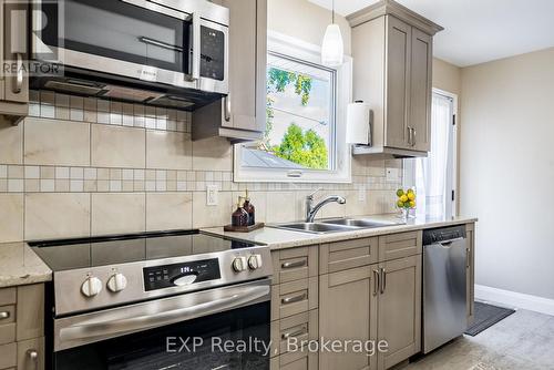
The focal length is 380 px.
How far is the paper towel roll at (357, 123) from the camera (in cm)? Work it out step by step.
Edge pixels: (359, 101), (359, 145)
Actual span ≈ 33.0 cm
Span in pixels = 145 - 101 = 44 px
Depth = focal length · actual span / span in pixels = 380 · 33.0 / 44 = 285.0 cm
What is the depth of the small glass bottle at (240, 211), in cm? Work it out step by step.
Edge pixels: (239, 196), (239, 227)
Actual span ≈ 17.2 cm
Span in pixels = 227 - 196 = 31 px
Depth = focal length · actual span / span in pixels = 380 · 17.2 / 31 = 210.8 cm
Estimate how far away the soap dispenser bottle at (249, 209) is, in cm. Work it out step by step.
Edge pixels: (245, 190), (254, 224)
Actual span ≈ 19.9 cm
Span in pixels = √((254 - 245)² + (224 - 190)²) = 35 px
Depth = focal length · actual span / span in pixels = 380 · 19.9 / 35 = 216.1 cm
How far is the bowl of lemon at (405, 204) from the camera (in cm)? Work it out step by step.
Edge pixels: (405, 188), (406, 220)
Actual span ≈ 25.6 cm
Span in pixels = √((406 - 405)² + (220 - 188)²) = 32 px
Depth = focal length · actual span / span in pixels = 380 · 25.6 / 32 = 304.0 cm
